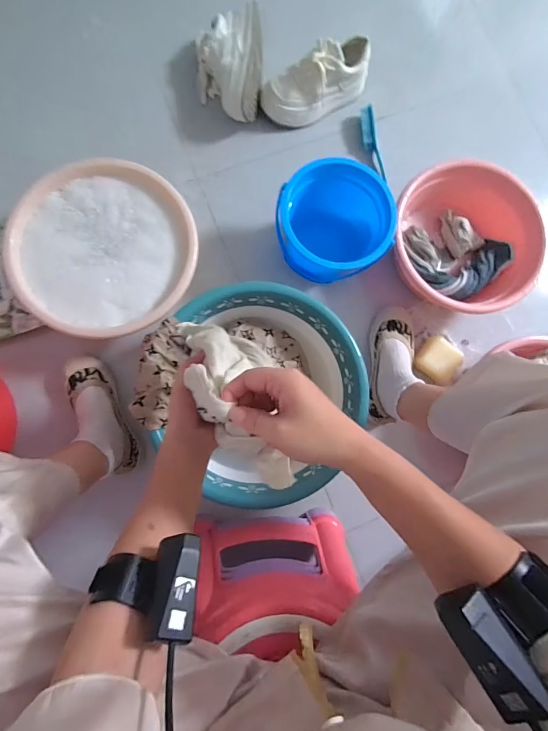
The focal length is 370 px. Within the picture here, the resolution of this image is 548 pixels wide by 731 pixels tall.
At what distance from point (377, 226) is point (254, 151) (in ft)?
1.085

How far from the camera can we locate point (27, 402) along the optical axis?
0.692 meters

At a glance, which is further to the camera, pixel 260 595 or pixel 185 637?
pixel 260 595

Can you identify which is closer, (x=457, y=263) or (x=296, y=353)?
(x=296, y=353)

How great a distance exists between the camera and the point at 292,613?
47.7 centimetres

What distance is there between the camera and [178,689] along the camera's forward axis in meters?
0.331

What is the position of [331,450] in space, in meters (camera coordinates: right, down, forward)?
(0.042, 0.063, 0.278)

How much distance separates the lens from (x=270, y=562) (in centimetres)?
55.5

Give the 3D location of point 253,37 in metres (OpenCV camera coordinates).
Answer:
(-0.042, -0.663, 0.732)

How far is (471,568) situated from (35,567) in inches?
14.91

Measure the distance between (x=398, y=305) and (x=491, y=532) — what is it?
56.8 cm

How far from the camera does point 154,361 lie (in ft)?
1.969

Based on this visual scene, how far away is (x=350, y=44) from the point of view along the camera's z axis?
0.731m

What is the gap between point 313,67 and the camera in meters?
0.728

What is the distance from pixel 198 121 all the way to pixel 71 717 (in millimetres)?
941

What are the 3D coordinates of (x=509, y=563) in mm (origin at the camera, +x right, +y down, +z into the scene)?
(162, 136, 262)

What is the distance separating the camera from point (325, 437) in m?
0.280

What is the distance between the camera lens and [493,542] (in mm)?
267

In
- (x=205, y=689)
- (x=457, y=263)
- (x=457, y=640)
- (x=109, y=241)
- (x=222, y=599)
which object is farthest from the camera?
(x=457, y=263)

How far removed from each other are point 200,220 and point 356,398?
1.594 feet

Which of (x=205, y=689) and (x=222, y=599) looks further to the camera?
(x=222, y=599)

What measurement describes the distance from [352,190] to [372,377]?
35.9 cm

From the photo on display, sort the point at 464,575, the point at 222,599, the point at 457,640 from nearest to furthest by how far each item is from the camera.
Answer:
the point at 457,640
the point at 464,575
the point at 222,599
